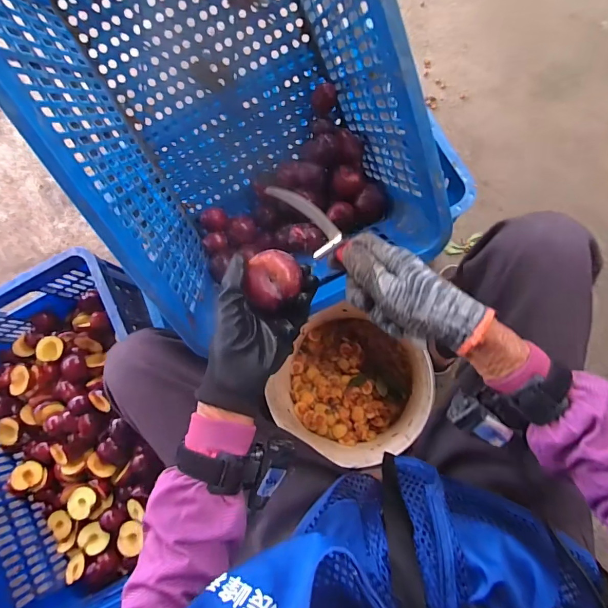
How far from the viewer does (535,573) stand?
34.7 cm

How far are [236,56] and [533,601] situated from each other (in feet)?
2.583

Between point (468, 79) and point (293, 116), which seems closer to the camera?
point (293, 116)

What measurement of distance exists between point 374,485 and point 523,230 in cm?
32.6

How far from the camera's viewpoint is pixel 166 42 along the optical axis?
0.628 m

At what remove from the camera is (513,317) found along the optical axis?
420mm

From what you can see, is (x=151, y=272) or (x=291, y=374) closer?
(x=151, y=272)

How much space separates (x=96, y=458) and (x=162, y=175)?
51.1 centimetres

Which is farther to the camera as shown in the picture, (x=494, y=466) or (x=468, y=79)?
(x=468, y=79)

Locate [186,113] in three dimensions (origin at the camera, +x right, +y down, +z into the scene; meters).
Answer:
(-0.194, -0.317, 0.676)

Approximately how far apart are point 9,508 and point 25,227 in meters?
0.679

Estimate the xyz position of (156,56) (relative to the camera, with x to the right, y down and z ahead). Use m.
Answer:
(-0.228, -0.385, 0.634)

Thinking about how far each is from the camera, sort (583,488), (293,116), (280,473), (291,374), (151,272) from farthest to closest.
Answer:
(291,374), (293,116), (151,272), (280,473), (583,488)

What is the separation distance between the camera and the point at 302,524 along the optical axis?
0.469 metres

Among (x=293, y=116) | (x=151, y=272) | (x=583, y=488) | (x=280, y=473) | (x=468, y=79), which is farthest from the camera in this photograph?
(x=468, y=79)

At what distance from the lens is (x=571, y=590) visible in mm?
373

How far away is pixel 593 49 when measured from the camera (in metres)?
0.930

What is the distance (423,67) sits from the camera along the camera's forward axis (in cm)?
96.1

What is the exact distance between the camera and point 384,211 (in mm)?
654

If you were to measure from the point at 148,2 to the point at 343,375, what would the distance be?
0.674 m

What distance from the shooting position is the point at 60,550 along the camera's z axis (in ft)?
2.404

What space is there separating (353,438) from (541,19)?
1.089 m

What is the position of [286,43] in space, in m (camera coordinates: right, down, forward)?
(-0.027, -0.418, 0.648)
